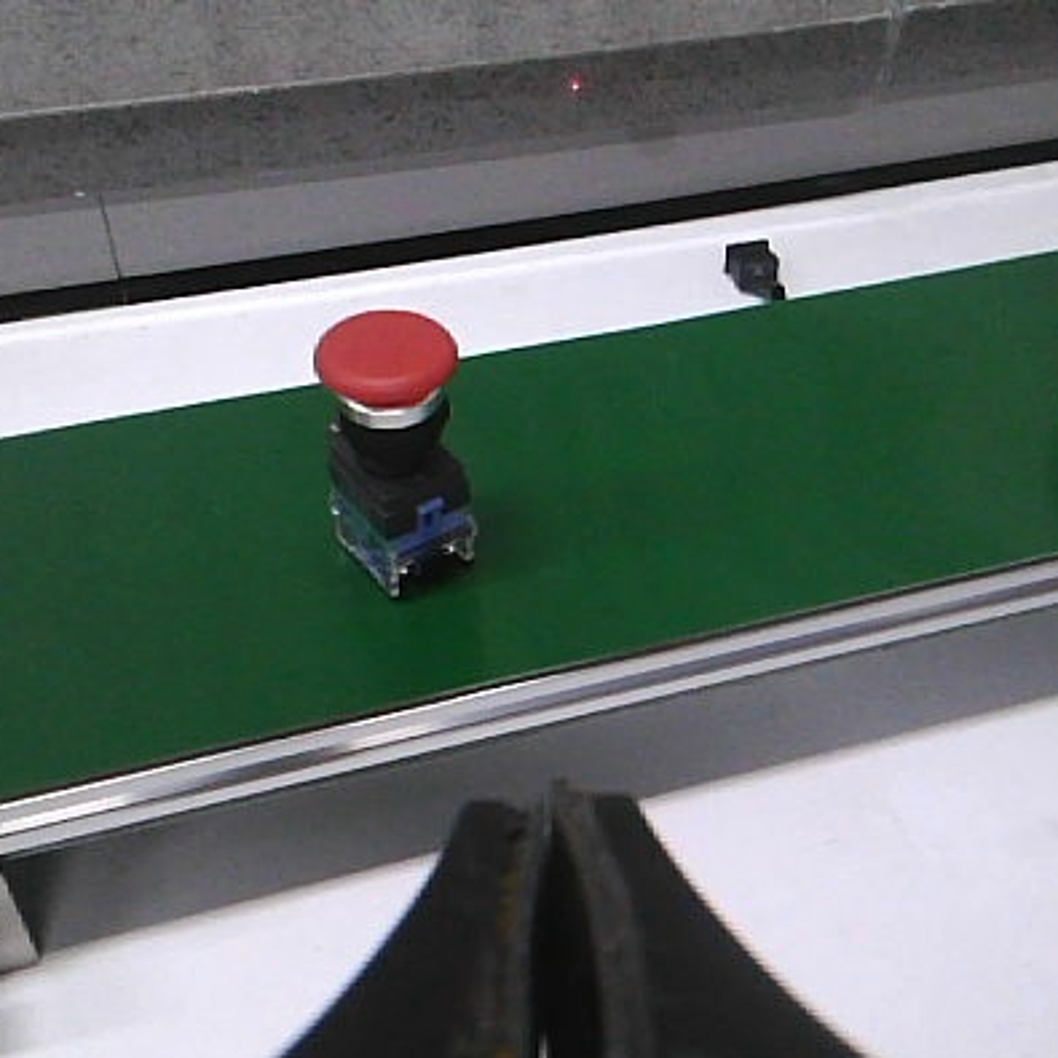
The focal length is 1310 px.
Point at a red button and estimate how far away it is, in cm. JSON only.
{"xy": [387, 360], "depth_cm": 32.8}
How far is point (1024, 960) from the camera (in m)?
0.38
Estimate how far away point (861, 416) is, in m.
0.44
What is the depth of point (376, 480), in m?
0.35
